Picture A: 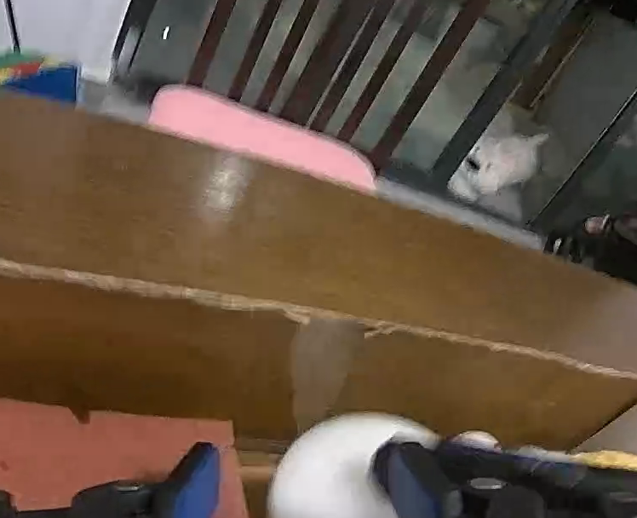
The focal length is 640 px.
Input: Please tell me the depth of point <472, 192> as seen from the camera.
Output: I'd say 2277 mm.
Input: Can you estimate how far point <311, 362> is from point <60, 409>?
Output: 78 mm or so.
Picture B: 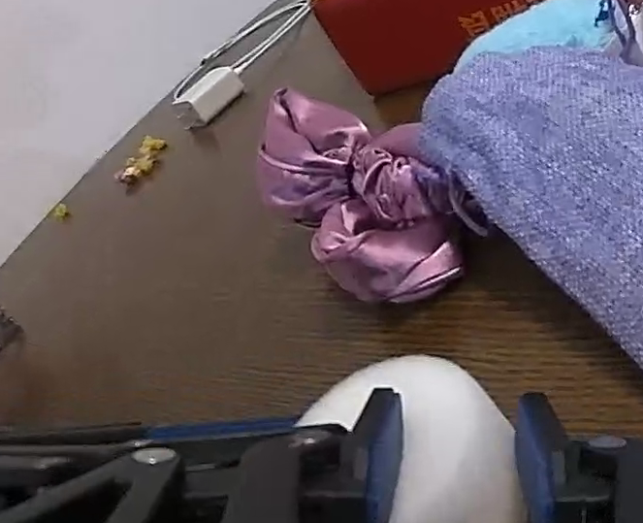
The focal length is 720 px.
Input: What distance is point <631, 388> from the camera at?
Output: 168 mm, roughly.
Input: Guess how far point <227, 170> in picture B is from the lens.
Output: Somewhere near 492 mm.
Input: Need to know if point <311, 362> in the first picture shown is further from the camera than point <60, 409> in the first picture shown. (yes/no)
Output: yes
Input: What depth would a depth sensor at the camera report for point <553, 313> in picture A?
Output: Somewhere near 418 mm.
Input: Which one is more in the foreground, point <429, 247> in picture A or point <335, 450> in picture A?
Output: Point <335, 450> in picture A is nearer.
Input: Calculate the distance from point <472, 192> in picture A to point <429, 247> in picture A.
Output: Somewhere around 1957 mm.
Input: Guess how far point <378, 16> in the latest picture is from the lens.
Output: That's 383 mm.
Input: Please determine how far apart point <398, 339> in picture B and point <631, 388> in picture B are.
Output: It comes to 90 mm.
